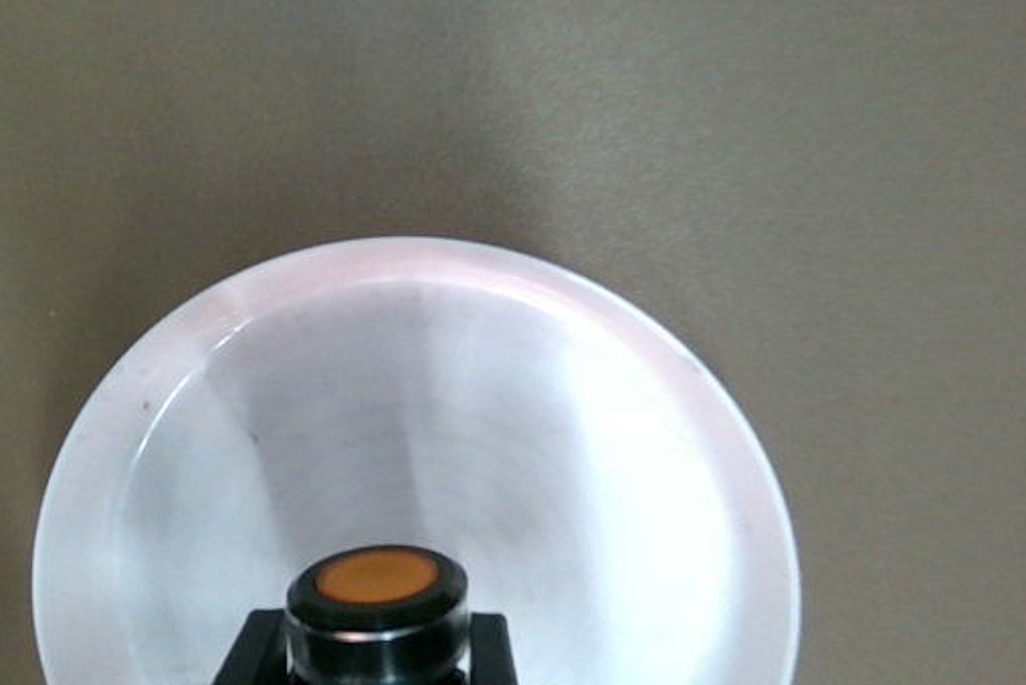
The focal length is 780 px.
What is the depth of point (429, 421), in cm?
19.0
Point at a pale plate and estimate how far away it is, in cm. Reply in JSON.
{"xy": [461, 399], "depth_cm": 18.8}
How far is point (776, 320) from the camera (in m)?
0.190
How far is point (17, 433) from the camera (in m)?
0.203
